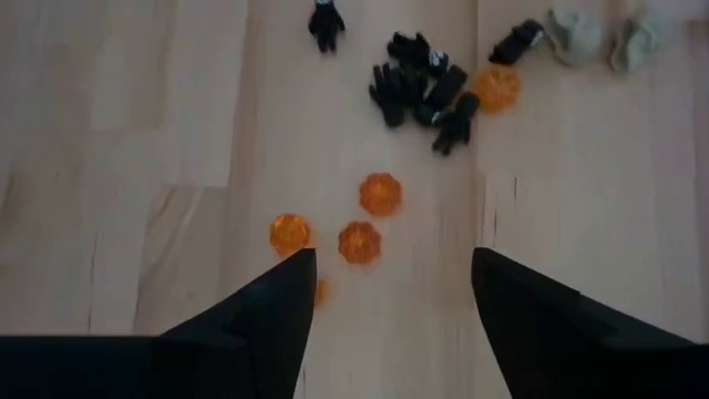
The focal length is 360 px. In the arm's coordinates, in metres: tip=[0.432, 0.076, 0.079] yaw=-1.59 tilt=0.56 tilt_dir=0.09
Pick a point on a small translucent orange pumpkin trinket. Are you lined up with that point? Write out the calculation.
Small translucent orange pumpkin trinket: pixel (360, 238)
Where the gripper would land: (385, 267)
Gap right in the image ≈ -0.012 m
Gap up in the image ≈ 0.015 m
Image right, in the arm's axes = (cos(yaw), sin(yaw)) = (cos(-1.59), sin(-1.59)) = (-0.019, -1.000)
Image up, in the arm's axes = (-sin(yaw), cos(yaw)) = (1.000, -0.019)
Move = gap right × image right + gap up × image up = -0.012 × (-0.019, -1.000) + 0.015 × (1.000, -0.019) = (0.015, 0.012) m
Goal = tip + move = (0.432, 0.076) + (0.015, 0.012) = (0.447, 0.088) m
Length of the move = √(0.015² + 0.012²) = 0.019 m
Lined up (within 0.02 m)? 0.019 < 0.02, so yes
